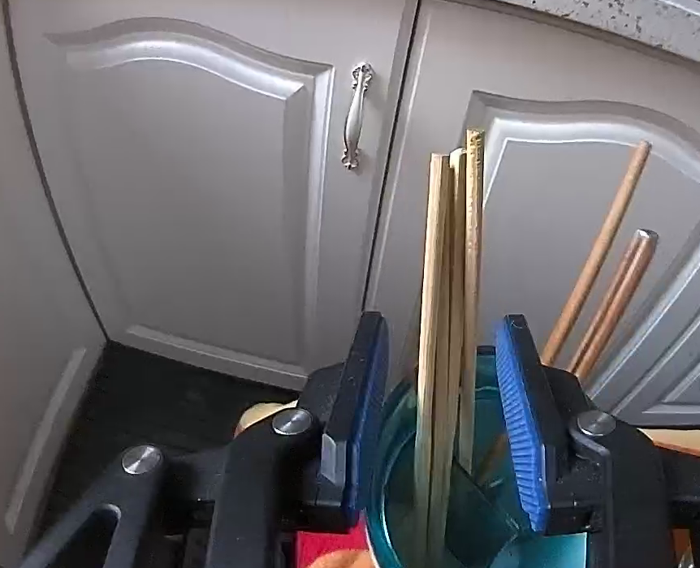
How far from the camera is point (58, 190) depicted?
0.585m

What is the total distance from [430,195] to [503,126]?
0.968 feet

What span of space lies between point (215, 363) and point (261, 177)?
1.387 ft

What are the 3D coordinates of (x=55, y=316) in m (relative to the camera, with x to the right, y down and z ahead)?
(-0.457, 0.066, 0.678)

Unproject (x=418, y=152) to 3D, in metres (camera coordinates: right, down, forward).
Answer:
(0.063, -0.122, 0.450)

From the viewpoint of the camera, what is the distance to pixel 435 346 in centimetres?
18.2

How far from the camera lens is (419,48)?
1.227 ft

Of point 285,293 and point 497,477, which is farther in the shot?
point 285,293

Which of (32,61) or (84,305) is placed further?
(84,305)

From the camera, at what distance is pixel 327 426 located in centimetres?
8.6

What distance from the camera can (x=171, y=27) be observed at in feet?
1.286

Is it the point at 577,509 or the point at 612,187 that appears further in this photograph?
the point at 612,187

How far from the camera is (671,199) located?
0.433 meters

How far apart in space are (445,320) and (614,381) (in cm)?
65.7

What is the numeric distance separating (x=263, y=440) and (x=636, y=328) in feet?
2.134

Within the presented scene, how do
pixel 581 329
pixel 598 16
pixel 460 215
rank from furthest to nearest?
pixel 581 329 > pixel 598 16 > pixel 460 215

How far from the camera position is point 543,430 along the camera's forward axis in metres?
0.083

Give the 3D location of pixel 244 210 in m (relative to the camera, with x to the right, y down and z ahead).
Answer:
(-0.119, -0.078, 0.544)

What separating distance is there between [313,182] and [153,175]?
0.192m

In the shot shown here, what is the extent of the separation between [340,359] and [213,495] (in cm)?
67.6

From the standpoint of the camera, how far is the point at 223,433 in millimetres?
804

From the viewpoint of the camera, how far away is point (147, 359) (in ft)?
2.858

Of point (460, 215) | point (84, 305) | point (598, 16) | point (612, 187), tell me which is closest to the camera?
point (460, 215)
